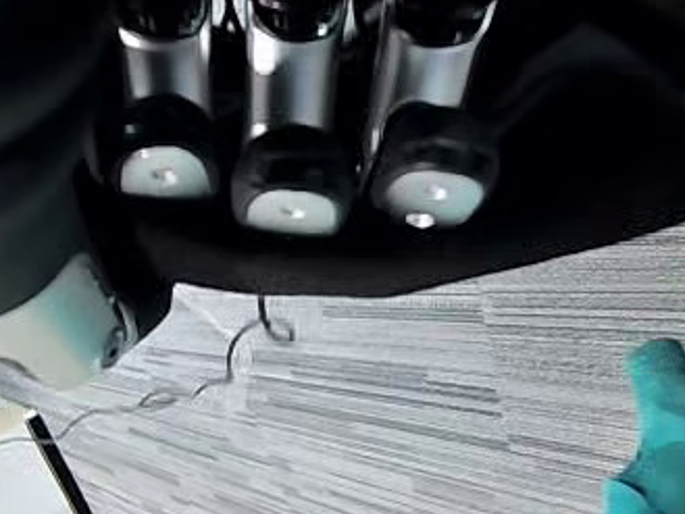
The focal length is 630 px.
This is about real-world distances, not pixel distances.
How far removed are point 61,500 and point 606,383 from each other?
1.915 metres

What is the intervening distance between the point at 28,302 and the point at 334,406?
1.249m

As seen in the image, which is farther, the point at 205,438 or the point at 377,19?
the point at 205,438

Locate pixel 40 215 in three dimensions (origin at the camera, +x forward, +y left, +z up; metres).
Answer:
(0.078, 0.039, 0.006)

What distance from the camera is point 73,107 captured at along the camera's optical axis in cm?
7.1

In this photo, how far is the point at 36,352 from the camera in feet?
0.328

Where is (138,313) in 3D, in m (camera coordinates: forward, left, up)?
(0.111, 0.037, -0.010)

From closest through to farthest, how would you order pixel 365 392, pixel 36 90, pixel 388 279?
pixel 36 90 < pixel 388 279 < pixel 365 392

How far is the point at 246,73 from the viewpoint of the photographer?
0.085 meters

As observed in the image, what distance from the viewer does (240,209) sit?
0.089m

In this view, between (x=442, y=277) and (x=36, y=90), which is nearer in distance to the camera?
(x=36, y=90)

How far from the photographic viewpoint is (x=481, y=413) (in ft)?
3.603

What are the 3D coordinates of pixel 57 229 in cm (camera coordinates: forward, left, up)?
(8.2, 3.9, 0.4)

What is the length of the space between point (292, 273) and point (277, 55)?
4.0 cm

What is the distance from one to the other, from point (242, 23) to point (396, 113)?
0.023 meters

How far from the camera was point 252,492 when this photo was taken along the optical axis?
157.2 cm

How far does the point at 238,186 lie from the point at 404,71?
0.026 metres

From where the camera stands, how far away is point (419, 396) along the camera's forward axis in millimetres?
1165

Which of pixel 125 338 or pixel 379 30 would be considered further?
pixel 125 338

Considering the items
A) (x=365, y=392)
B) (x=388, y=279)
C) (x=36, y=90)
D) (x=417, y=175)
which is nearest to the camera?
(x=36, y=90)

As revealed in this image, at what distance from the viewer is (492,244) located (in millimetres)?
138

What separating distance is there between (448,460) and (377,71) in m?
1.167

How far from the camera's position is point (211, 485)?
168.5 cm
